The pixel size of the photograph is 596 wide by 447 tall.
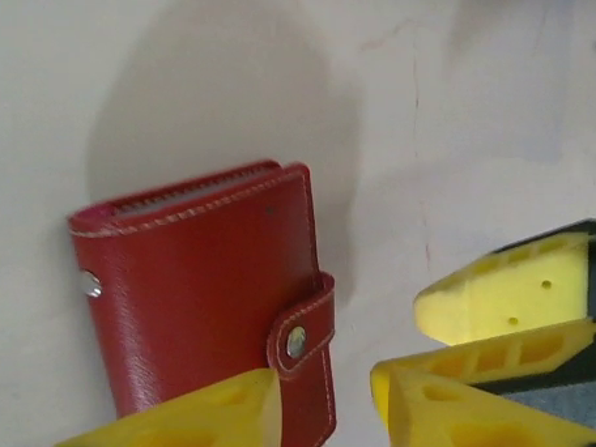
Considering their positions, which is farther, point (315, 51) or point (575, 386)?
point (315, 51)

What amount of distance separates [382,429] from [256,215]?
15.5cm

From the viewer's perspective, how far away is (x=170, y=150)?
0.489 feet

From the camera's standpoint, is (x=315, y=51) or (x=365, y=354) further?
(x=365, y=354)

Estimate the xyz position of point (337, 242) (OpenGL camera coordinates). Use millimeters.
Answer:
(16, -7, -206)

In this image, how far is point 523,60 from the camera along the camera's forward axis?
0.946 ft

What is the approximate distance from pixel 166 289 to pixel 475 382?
0.08 metres

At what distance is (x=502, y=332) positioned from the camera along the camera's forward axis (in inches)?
6.94

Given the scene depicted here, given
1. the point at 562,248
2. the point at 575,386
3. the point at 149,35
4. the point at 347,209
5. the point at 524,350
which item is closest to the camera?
the point at 575,386

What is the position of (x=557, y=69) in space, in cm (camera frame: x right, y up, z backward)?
(17.1, 10.1, -32.4)

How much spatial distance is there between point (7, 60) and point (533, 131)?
293 mm

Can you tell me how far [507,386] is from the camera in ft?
0.34

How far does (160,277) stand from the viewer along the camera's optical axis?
0.434ft

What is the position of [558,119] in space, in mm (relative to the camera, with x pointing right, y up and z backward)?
(178, 71, -338)

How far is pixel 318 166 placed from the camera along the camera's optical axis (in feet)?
0.62

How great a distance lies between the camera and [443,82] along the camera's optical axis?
23.6cm

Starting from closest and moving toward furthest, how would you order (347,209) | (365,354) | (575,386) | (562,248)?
(575,386) < (562,248) < (347,209) < (365,354)

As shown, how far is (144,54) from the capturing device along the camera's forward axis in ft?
0.45

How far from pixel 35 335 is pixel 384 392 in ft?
0.30

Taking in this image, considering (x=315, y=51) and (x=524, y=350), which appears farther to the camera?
(x=315, y=51)

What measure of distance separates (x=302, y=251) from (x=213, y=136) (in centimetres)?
4.6

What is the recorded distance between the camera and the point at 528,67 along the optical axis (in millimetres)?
294

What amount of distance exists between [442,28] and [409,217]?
8.8 centimetres
